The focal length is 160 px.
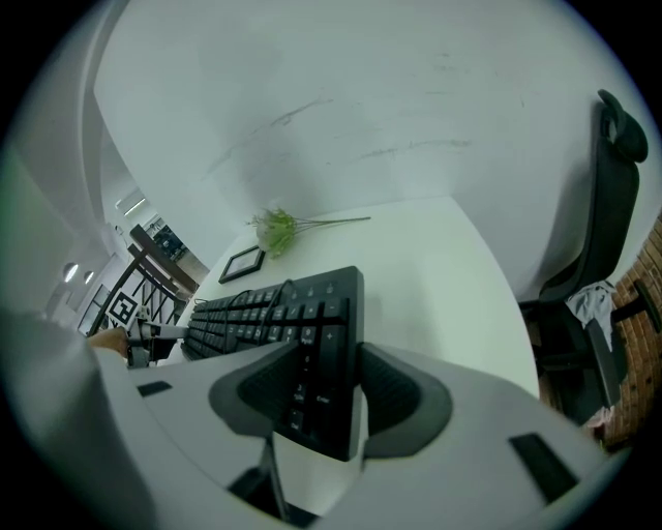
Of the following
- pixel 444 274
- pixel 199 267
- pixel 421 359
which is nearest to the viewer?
pixel 421 359

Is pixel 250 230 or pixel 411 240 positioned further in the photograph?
pixel 250 230

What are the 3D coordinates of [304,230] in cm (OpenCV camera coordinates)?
(-8.3, -10.3, 44.5)

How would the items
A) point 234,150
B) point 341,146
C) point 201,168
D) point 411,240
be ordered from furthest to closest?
point 201,168
point 234,150
point 341,146
point 411,240

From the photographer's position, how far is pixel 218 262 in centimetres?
52.9

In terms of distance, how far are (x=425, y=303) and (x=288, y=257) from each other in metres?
0.31

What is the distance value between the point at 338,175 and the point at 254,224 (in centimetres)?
25.7

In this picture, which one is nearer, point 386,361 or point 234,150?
point 386,361

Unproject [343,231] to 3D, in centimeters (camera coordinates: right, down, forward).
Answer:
(2.7, -8.4, 38.0)

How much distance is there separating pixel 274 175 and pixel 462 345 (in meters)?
0.56

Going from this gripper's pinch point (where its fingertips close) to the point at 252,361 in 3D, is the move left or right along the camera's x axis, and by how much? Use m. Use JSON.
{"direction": "left", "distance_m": 0.037}

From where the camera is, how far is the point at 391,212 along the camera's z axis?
14.61 inches

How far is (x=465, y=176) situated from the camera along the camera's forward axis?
29.7cm

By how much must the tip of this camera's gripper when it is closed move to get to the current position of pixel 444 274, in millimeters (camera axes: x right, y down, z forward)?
(184, -38, 111)

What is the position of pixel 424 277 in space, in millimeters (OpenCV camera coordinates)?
(146, 20, 227)

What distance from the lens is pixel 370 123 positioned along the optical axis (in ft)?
0.90

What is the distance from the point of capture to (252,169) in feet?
1.32

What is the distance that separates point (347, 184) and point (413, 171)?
176 mm

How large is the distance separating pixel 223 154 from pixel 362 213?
18.69 inches

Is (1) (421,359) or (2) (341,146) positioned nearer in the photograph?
(1) (421,359)

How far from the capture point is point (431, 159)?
11.76 inches

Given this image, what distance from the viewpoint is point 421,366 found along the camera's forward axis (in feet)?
0.21

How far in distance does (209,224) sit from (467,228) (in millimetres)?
940

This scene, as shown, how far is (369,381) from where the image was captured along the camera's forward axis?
0.09 metres

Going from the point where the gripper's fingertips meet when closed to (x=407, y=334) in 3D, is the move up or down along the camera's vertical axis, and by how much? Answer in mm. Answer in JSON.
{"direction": "down", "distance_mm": 37}

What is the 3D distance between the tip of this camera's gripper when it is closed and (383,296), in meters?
0.15

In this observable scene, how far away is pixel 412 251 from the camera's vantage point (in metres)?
0.27
